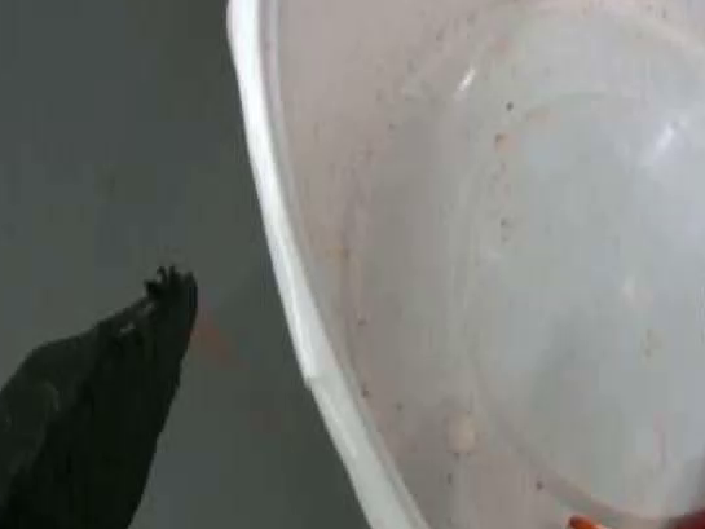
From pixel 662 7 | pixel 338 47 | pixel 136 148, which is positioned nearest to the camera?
pixel 338 47

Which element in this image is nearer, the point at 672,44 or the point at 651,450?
the point at 651,450

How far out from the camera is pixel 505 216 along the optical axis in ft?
0.659

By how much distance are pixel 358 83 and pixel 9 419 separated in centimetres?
12.9

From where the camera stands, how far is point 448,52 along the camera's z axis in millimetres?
217

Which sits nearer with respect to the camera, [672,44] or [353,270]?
[353,270]

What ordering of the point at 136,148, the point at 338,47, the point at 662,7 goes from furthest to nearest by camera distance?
the point at 662,7 > the point at 136,148 > the point at 338,47

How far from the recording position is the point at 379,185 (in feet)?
0.654

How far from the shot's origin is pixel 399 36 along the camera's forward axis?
202mm

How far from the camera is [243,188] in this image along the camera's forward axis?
0.199 metres

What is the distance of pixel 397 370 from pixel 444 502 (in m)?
0.031

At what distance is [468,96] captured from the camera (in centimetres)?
21.3

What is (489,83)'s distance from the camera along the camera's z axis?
21.5 centimetres

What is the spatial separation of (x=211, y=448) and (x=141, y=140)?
7.6 centimetres

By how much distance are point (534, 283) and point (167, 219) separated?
114 mm

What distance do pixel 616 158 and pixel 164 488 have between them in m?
0.164

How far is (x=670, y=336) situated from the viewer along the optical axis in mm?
193

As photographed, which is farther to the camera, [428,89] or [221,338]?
[428,89]

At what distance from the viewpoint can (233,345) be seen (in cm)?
18.3

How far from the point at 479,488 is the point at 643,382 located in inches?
2.36

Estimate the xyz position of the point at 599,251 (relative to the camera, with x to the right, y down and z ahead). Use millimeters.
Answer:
(82, -3, 201)

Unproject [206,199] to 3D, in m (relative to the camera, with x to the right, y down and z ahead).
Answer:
(-0.044, -0.014, 0.196)

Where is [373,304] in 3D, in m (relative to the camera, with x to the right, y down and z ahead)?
(0.007, 0.009, 0.188)
